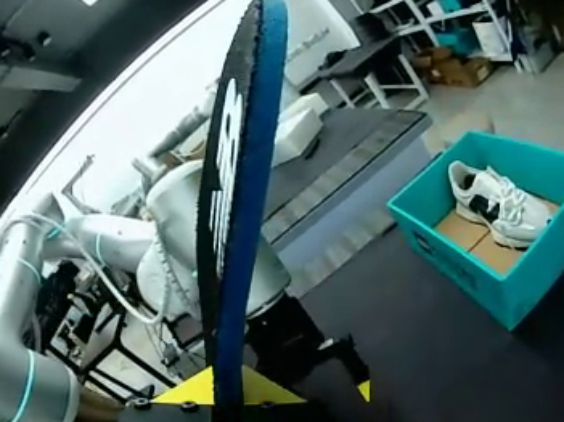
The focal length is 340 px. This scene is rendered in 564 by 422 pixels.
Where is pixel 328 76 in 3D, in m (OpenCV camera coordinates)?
(0.591, -1.608, 3.795)

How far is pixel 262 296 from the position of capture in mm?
368

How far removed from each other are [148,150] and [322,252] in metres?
0.913

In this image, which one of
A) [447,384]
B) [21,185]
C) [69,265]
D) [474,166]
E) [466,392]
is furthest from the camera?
[69,265]

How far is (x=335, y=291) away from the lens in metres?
0.846

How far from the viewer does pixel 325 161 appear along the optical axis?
1632 mm

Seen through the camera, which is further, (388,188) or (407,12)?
(407,12)

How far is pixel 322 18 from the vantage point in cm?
435.4

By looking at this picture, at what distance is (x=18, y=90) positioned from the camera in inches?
129.91

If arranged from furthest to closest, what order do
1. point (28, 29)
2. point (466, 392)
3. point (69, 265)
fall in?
point (69, 265)
point (28, 29)
point (466, 392)

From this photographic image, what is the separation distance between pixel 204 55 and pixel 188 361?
3.942 m

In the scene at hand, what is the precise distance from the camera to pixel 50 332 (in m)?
1.990

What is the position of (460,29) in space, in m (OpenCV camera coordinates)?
(2.064, -2.052, 3.017)

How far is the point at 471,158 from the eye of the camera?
2.410 ft

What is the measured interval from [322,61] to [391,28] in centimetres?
116.7

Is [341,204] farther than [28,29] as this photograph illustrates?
No

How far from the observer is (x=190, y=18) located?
394.6 centimetres

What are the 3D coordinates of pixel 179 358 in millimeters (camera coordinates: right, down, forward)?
(-627, 923, 1895)

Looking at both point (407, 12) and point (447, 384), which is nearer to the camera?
point (447, 384)

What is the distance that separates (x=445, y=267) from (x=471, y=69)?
10.333 feet

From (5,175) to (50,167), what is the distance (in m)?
0.841

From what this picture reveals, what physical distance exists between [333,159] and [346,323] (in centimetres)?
99.6

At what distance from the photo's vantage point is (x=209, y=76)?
4.329 metres
